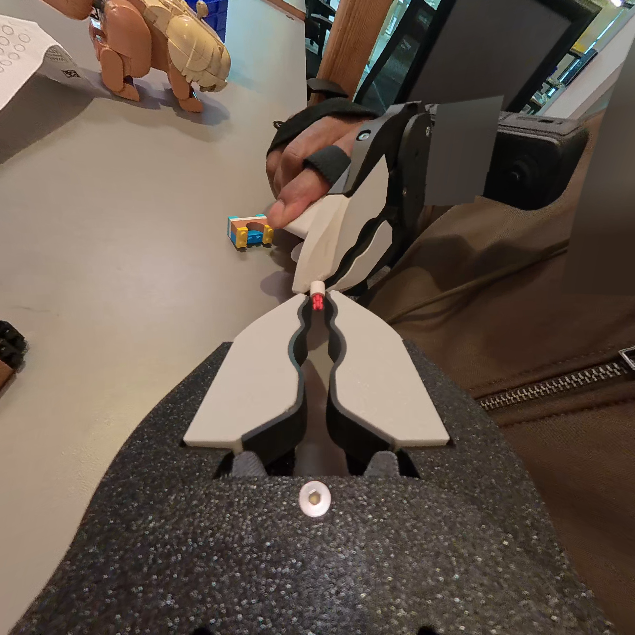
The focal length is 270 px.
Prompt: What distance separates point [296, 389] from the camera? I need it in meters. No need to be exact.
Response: About 0.08 meters.

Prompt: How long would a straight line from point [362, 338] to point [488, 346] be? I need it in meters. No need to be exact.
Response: Approximately 0.11 meters.

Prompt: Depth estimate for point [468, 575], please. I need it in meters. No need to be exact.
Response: Point [468, 575] sits about 0.04 meters away.

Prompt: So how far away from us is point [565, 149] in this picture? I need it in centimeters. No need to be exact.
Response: Roughly 13 centimeters.

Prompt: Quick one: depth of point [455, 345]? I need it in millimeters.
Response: Maybe 173 millimeters.

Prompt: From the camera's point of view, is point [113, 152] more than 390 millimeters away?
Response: Nope.

